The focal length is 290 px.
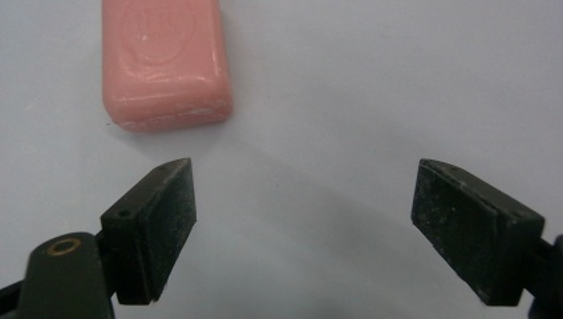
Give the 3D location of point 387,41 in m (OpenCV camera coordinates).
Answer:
(0.056, -0.062, 0.152)

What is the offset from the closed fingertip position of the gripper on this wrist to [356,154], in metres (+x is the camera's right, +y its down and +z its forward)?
(0.026, -0.009, 0.022)

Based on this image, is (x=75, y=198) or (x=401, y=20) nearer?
(x=75, y=198)

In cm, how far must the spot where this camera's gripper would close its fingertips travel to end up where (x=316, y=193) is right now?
2.0

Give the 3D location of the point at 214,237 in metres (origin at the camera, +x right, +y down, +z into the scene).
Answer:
(-0.028, 0.033, 0.123)

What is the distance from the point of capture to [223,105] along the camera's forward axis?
0.123 metres

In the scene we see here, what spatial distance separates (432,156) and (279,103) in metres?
0.076

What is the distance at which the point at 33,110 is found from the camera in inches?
5.53

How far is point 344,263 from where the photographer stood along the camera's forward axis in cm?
12.1

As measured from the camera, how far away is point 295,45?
5.94 inches

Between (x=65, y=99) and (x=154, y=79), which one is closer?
(x=154, y=79)

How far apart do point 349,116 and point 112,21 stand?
113 millimetres

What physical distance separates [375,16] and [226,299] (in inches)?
6.23

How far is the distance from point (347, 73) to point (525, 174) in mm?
95

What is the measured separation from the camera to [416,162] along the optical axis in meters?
0.133

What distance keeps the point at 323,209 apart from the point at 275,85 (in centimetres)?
6.5

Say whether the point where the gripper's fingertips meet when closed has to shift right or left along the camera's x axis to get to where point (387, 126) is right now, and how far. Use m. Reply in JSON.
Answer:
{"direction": "right", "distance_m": 0.042}

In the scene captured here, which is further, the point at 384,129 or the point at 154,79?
the point at 384,129

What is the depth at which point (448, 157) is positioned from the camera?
13.4 centimetres

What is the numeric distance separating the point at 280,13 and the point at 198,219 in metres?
0.116

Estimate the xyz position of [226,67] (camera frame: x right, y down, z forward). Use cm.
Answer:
(-2.3, -3.9, 12.3)

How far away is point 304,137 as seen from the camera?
0.447 ft

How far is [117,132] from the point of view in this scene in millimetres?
137

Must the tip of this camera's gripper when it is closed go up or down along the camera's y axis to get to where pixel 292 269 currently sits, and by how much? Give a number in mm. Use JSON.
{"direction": "down", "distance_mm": 39}

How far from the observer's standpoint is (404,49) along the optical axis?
150mm
